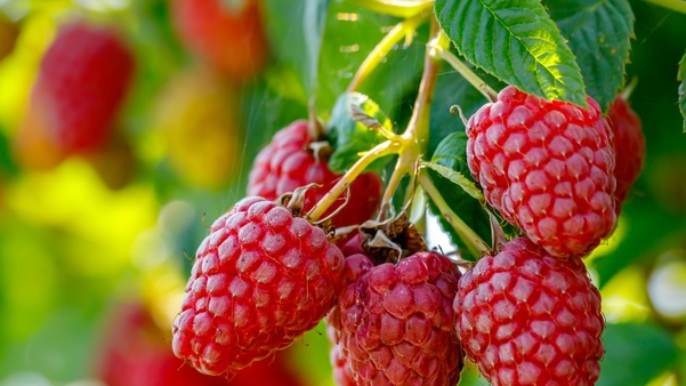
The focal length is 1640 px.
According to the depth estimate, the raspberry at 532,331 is 21.5 centimetres from the camera.
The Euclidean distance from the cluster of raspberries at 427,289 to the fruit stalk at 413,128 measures 2.7 centimetres.
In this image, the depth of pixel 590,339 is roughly 21.7 centimetres.
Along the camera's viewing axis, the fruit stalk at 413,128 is 23.8 centimetres out.
